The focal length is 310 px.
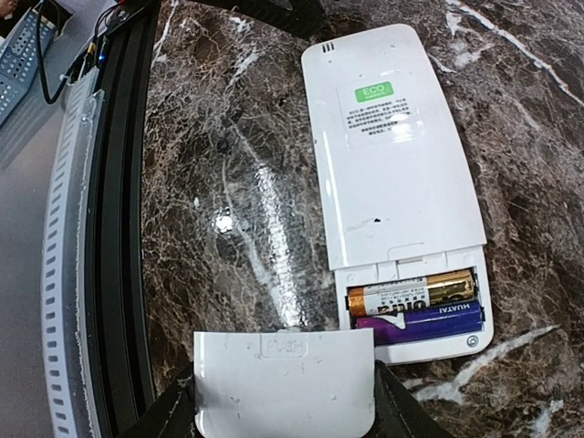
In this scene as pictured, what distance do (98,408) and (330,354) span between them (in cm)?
16.2

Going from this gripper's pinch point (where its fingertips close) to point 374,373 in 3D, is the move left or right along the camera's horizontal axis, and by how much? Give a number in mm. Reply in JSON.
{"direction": "right", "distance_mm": 26}

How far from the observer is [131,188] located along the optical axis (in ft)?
0.592

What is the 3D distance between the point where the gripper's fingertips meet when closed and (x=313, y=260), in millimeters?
48

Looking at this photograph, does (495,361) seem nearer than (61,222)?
Yes

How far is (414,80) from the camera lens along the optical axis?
0.356ft

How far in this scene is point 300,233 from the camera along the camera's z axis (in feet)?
0.423

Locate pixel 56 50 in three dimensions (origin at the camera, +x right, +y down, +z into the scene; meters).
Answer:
(-0.399, -0.296, 0.391)

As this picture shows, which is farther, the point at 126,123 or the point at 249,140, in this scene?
the point at 126,123

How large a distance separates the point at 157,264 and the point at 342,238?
10.1 centimetres

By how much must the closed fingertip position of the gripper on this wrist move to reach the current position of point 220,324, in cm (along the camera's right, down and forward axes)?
(-2.8, -0.5, 3.8)

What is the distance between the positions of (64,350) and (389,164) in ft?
0.743

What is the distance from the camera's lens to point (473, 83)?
11.6cm

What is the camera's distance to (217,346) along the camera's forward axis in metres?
0.085

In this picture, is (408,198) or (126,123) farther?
(126,123)

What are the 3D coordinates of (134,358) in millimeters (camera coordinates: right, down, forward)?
(-81, 75, 145)

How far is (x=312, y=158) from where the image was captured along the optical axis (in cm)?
13.7

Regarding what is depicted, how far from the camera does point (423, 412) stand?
61 mm

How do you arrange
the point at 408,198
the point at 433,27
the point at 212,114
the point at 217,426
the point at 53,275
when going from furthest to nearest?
1. the point at 53,275
2. the point at 212,114
3. the point at 433,27
4. the point at 408,198
5. the point at 217,426

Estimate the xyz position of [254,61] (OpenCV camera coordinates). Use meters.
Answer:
(-0.018, -0.095, 0.171)

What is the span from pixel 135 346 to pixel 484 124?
20.2 cm

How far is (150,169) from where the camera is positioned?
178 mm

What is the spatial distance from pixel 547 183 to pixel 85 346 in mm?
258

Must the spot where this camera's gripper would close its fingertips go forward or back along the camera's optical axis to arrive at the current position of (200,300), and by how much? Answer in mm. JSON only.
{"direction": "forward", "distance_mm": 45}

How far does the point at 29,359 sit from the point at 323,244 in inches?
10.31

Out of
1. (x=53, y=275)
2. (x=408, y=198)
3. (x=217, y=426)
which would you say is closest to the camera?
(x=217, y=426)

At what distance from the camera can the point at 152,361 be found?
5.51 inches
